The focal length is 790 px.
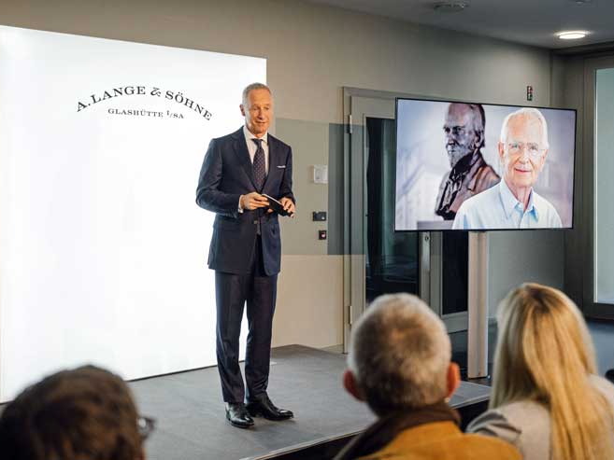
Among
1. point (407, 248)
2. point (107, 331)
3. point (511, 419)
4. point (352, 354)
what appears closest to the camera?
point (352, 354)

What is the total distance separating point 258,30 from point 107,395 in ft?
16.4

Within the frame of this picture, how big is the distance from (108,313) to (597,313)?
5434mm

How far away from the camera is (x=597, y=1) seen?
238 inches

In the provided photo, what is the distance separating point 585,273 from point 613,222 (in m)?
0.60

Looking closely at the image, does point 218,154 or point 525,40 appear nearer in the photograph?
point 218,154

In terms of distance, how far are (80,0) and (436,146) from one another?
2.43 meters

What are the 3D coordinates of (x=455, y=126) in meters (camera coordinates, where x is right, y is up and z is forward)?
(1.01, 0.70, 5.34)

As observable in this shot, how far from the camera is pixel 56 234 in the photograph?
421 cm

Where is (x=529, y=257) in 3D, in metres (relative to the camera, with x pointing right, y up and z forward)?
(2.25, -0.28, 7.96)

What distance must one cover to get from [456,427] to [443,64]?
20.0ft

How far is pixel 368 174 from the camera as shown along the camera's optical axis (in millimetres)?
6395

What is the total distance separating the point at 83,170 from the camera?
4.33 meters

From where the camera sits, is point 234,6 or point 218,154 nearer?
point 218,154

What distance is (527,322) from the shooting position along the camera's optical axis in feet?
5.33

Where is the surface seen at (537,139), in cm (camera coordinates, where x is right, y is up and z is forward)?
(167, 65, 569)

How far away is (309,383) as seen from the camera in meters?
4.60

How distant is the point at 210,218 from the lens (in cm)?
493

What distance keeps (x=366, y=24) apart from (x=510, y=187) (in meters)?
1.84

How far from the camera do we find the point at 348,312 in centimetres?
624

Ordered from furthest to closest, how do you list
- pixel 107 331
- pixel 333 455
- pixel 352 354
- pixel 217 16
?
pixel 217 16 → pixel 107 331 → pixel 333 455 → pixel 352 354

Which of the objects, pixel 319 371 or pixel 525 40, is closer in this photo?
pixel 319 371

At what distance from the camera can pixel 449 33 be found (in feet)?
23.3
